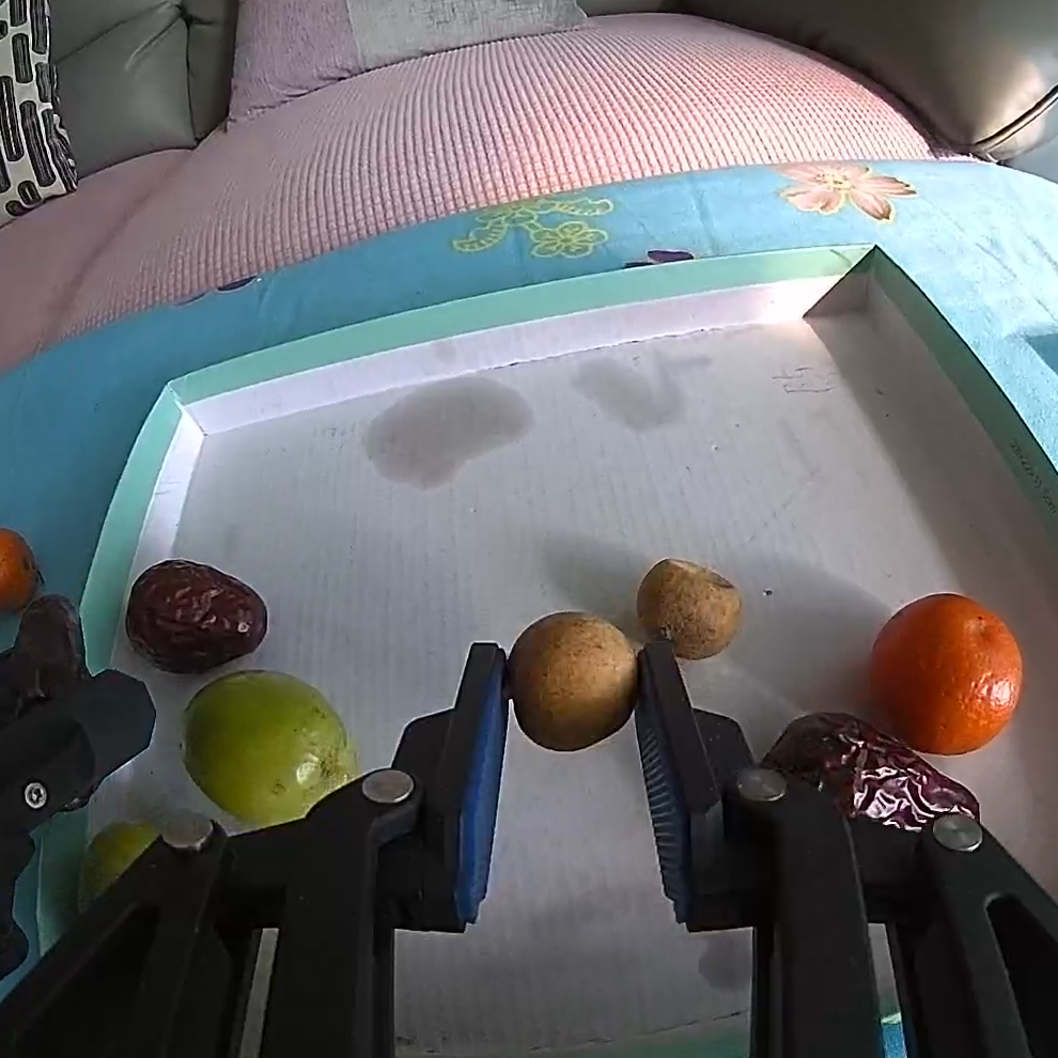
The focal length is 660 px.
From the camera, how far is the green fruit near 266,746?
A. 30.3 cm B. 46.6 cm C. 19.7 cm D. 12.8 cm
D. 12.8 cm
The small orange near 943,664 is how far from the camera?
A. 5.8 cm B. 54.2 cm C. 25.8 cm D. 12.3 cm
D. 12.3 cm
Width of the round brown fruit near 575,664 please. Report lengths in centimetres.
2.2 cm
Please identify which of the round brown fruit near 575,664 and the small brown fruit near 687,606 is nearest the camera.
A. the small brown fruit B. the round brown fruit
B. the round brown fruit
